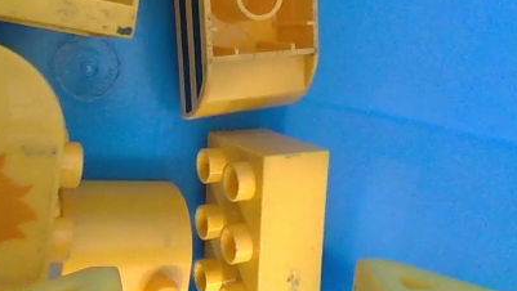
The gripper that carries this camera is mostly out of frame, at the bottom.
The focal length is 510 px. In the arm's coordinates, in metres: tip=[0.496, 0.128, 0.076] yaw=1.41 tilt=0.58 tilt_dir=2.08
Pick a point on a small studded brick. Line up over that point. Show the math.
Small studded brick: at (262, 231)
Spot straight below the gripper: (173, 229)
Offset right in the image ≈ 0.018 m
Offset up in the image ≈ -0.001 m
Image right, in the arm's axes = (cos(yaw), sin(yaw)) = (cos(1.41), sin(1.41)) = (0.160, 0.987)
Image up, in the arm's axes = (-sin(yaw), cos(yaw)) = (-0.987, 0.160)
Move = offset right × image right + offset up × image up = 0.018 × (0.160, 0.987) + (-0.001) × (-0.987, 0.160) = (0.004, 0.018) m
New position = tip + move = (0.496, 0.128) + (0.004, 0.018) = (0.500, 0.146) m
Length of the move = √(0.004² + 0.018²) = 0.018 m
Lined up before the move (within 0.02 m)? 0.018 < 0.02, so yes
